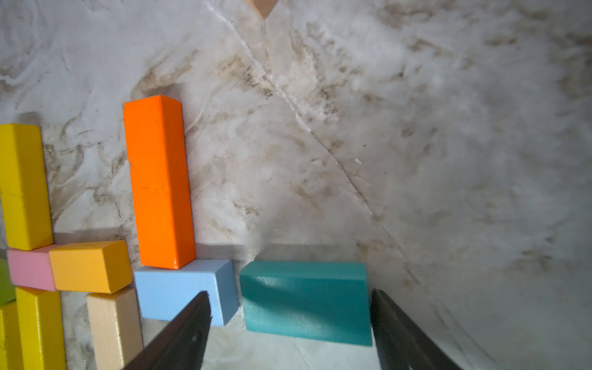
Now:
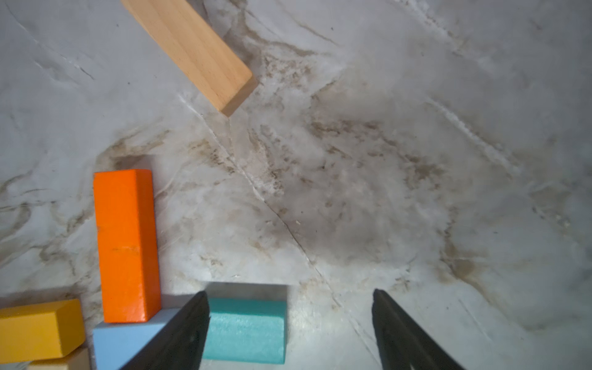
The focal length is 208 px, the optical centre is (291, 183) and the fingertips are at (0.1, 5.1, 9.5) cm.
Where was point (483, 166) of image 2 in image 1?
out of view
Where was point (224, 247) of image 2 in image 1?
[260, 193]
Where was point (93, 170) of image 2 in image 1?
[124, 102]
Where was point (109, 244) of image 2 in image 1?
[140, 181]
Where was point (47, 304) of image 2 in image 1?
[99, 242]
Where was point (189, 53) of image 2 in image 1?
out of view
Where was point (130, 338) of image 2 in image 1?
[166, 284]
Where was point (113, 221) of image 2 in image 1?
[142, 156]
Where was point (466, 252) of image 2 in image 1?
out of view
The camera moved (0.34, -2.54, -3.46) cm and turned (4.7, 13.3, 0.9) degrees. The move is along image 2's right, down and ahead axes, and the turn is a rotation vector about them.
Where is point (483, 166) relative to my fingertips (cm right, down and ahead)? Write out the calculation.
Match in image 1: out of view, so can't triangulate
Depth ~ 12.5 cm
Right of the camera = (x - centre x) * depth / focal length = (483 - 291) * 12.5 / 208 = 11.5 cm
Down from the camera = (y - centre y) * depth / focal length = (166 - 183) * 12.5 / 208 = -1.0 cm
Offset = (right, down, depth) - fingertips = (11.5, -1.0, 12.5) - (0.1, 5.1, 9.5) = (11.4, -6.1, 3.0) cm
Between the fingers? no
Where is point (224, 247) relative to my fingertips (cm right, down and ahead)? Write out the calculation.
Match in image 1: (260, 193)
Lens distortion: small, but non-square pixels can throw off triangulation
Depth ~ 13.8 cm
Right of the camera ~ -4.5 cm
Down from the camera ~ 4.0 cm
Offset = (right, down, depth) - fingertips = (-4.5, 4.0, 13.8) - (0.1, 5.1, 9.5) = (-4.6, -1.1, 4.3) cm
Between the fingers? no
